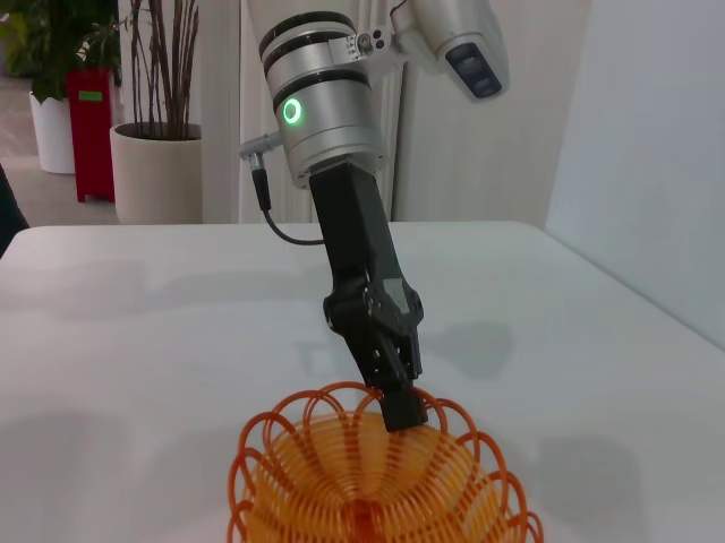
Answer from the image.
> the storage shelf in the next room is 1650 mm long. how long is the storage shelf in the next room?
the storage shelf is 1650 mm long.
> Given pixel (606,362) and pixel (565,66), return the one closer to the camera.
pixel (606,362)
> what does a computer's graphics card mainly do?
it renders the images and video shown on the screen.
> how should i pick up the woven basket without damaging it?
grip the rim gently
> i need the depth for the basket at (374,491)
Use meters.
~0.34 m
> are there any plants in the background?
yes, there are
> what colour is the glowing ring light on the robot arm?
the ring light is green.
